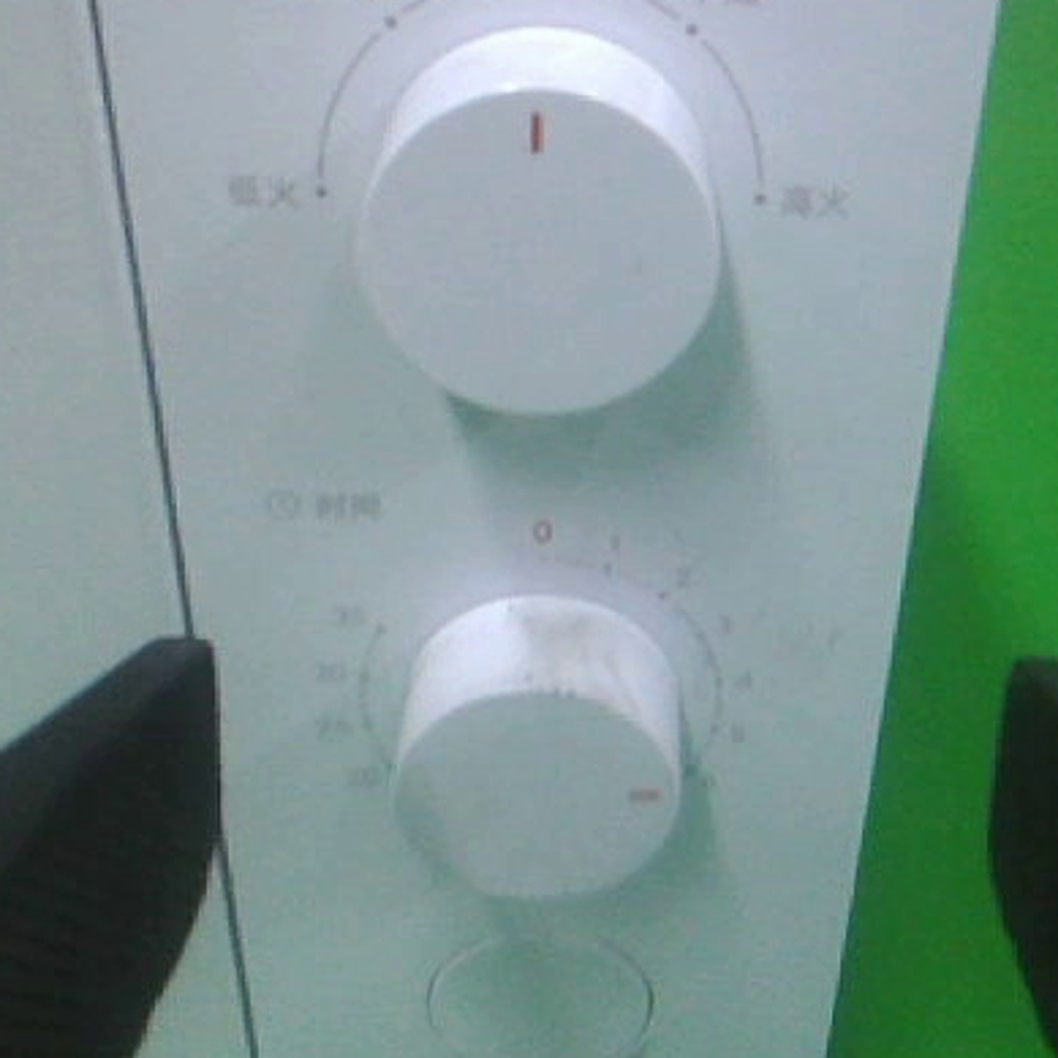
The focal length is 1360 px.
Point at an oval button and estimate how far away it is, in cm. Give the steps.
Position in the image: (539, 1018)
Edge pixels: (428, 1013), (651, 1013)
Apparent span = 651 - 428 = 223 px
Physical span ≈ 3.5 cm
Depth = focal length · physical span / apparent span = 1360 · 3.5 / 223 = 21.3 cm
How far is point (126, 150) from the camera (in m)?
0.148
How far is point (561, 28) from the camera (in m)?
0.142
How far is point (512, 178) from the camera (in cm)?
13.4
